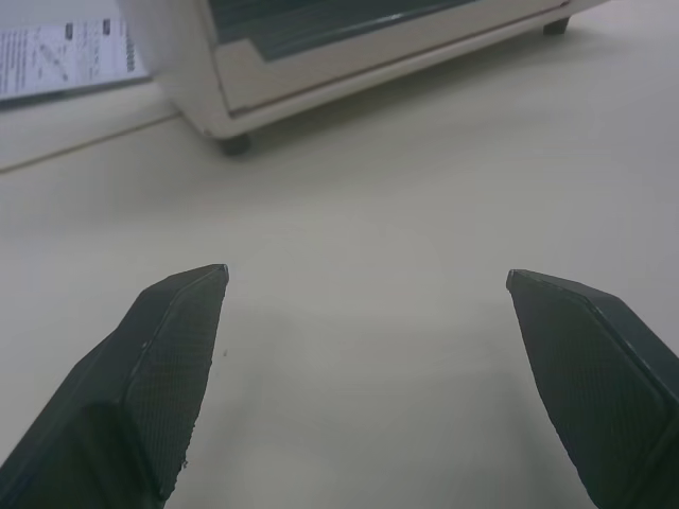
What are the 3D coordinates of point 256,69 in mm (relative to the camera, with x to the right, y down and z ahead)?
(-38, -85, 188)

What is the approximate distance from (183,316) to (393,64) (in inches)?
7.62

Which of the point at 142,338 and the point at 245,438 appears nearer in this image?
the point at 142,338

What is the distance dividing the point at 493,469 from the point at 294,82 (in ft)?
0.583

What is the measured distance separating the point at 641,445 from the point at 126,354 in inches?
3.00

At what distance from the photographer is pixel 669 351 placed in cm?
6.2

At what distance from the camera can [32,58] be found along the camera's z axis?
405 millimetres

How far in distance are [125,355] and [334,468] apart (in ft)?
0.187

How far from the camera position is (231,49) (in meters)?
0.178

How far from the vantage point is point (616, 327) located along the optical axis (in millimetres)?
67

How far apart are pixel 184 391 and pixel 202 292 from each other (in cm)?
2.0

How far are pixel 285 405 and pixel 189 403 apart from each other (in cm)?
3.4

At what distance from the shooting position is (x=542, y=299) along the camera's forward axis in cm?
8.7

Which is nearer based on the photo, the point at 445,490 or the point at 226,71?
the point at 445,490

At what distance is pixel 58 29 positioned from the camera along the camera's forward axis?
0.419m

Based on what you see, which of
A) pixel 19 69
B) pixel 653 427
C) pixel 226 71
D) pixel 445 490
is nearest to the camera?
pixel 653 427

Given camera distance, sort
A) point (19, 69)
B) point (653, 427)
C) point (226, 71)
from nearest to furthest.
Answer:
point (653, 427), point (226, 71), point (19, 69)

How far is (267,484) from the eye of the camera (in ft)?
0.300

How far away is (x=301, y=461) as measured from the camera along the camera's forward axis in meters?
0.096

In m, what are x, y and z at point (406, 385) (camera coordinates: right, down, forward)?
(0.017, 0.033, 0.107)

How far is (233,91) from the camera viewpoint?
0.190 m

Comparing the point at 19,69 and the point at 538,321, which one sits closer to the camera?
the point at 538,321

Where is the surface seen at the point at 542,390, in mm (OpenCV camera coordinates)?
(41, 27, 83)
